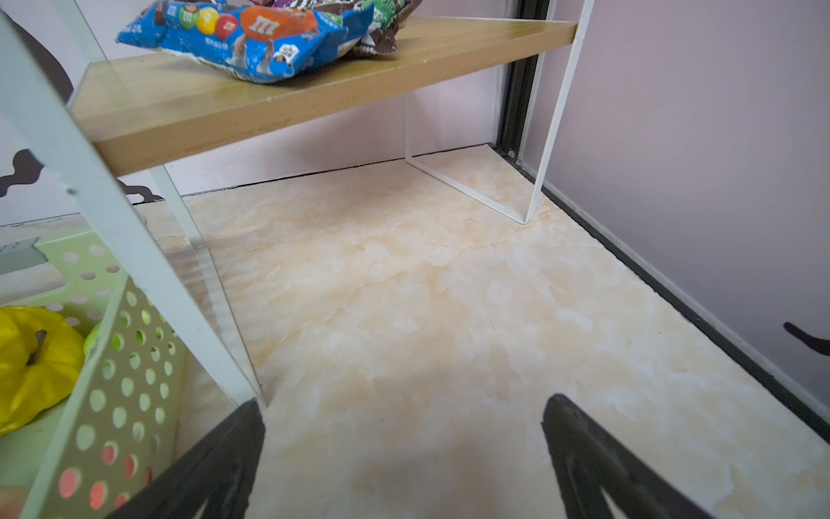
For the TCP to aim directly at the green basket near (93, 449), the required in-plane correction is 123 millimeters to the left and 33 millimeters down.
